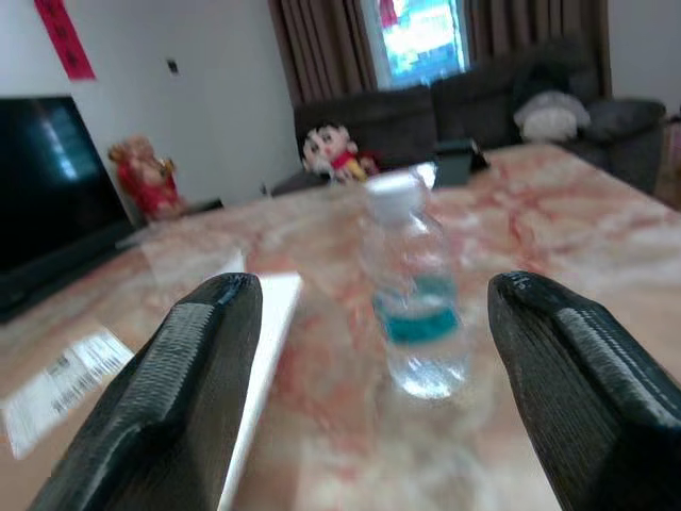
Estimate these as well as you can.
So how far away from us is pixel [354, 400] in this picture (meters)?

0.282

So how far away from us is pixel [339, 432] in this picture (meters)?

0.259

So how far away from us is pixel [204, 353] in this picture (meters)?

0.063

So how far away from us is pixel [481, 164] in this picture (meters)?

0.726

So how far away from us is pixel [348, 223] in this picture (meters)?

0.657

